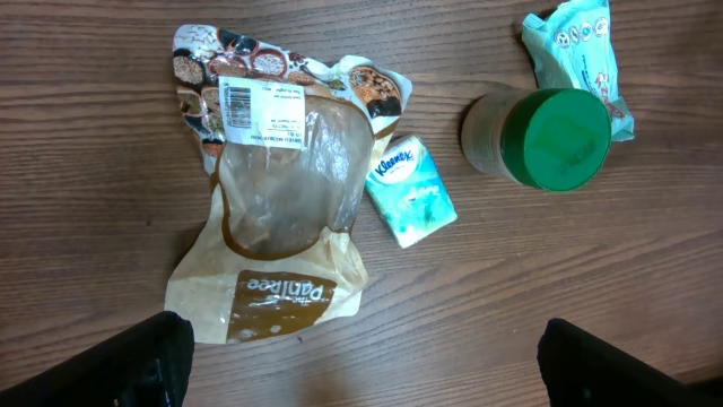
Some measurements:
The teal snack packet at (x=566, y=40) appears at a camera distance of 27.8 centimetres.
Of the two candidates, the brown snack bag at (x=292, y=118) and the green-lidded jar at (x=536, y=133), the one nearest the TCP is the brown snack bag.
Looking down the gripper's axis, the fingertips are behind the small Kleenex pack at (x=404, y=187) by 18.2 centimetres.
The gripper's vertical error to the teal snack packet at (x=566, y=40), expressed in its own frame, is 6.3 centimetres up.
